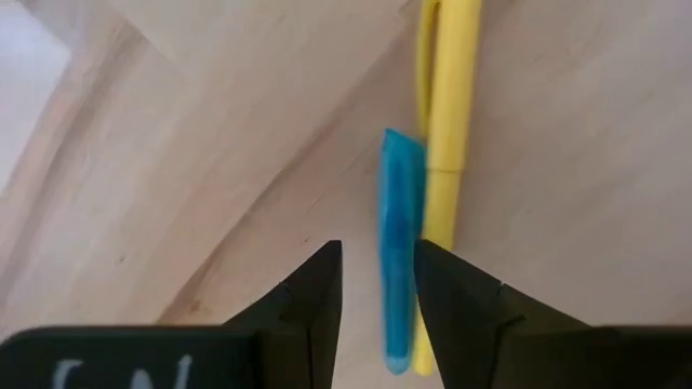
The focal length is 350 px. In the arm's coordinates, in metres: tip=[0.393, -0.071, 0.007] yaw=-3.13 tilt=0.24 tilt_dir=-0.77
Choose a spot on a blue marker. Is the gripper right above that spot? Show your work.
Blue marker: pixel (399, 243)
Going straight down, the gripper lands at: (384, 244)
Gap right in the picture ≈ 0.005 m
Gap up in the picture ≈ 0.001 m
Picture right, in the arm's axes = (cos(yaw), sin(yaw)) = (cos(-3.13), sin(-3.13)) = (-1.000, -0.012)
Picture up, in the arm's axes = (-sin(yaw), cos(yaw)) = (0.012, -1.000)
Move = gap right * picture right + gap up * picture up = 0.005 * (-1.000, -0.012) + 0.001 * (0.012, -1.000) = (-0.005, -0.001) m
New position = tip + move = (0.393, -0.071) + (-0.005, -0.001) = (0.388, -0.072) m
Distance to move = sqrt((-0.005)^2 + (-0.001)^2) = 0.005 m
Lined up (within 0.02 m)? 0.005 < 0.02, so yes
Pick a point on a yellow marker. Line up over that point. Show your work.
Yellow marker: pixel (449, 129)
Going straight down, the gripper lands at: (384, 244)
Gap right in the picture ≈ 0.019 m
Gap up in the picture ≈ 0.040 m
Picture right, in the arm's axes = (cos(yaw), sin(yaw)) = (cos(-3.13), sin(-3.13)) = (-1.000, -0.012)
Picture up, in the arm's axes = (-sin(yaw), cos(yaw)) = (0.012, -1.000)
Move = gap right * picture right + gap up * picture up = 0.019 * (-1.000, -0.012) + 0.040 * (0.012, -1.000) = (-0.019, -0.040) m
New position = tip + move = (0.393, -0.071) + (-0.019, -0.040) = (0.374, -0.111) m
Distance to move = sqrt((-0.019)^2 + (-0.040)^2) = 0.044 m
Already lined up (within 0.02 m)? 0.044 >= 0.02, so no
